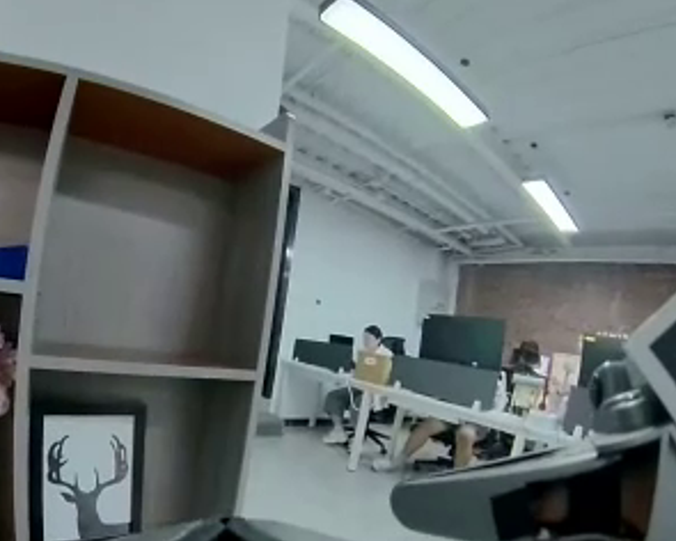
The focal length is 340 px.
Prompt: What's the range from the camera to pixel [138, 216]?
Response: It's about 0.41 m away.

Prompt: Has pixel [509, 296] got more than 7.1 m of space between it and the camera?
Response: no

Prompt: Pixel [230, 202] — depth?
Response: 0.50 m from the camera.

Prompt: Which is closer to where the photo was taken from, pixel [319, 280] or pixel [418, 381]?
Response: Looks like pixel [418, 381].

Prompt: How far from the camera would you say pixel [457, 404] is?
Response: 2.20 m, roughly.

